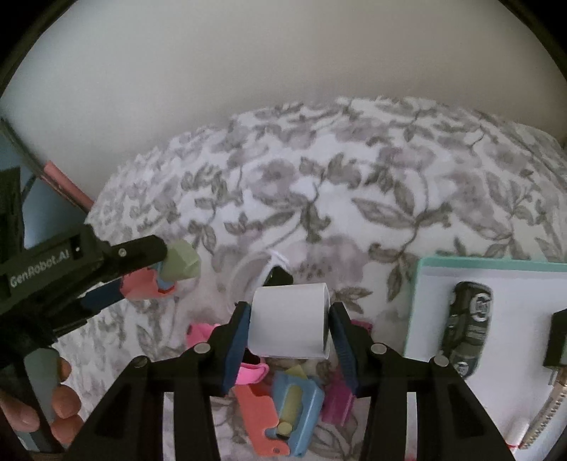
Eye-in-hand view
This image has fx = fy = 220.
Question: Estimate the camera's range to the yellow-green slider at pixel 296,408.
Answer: about 12.2 centimetres

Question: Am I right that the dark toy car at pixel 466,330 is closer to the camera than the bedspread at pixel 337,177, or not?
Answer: yep

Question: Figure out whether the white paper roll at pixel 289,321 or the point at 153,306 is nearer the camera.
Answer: the white paper roll at pixel 289,321

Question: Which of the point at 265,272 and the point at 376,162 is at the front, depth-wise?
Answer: the point at 265,272

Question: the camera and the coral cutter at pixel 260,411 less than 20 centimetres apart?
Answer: yep

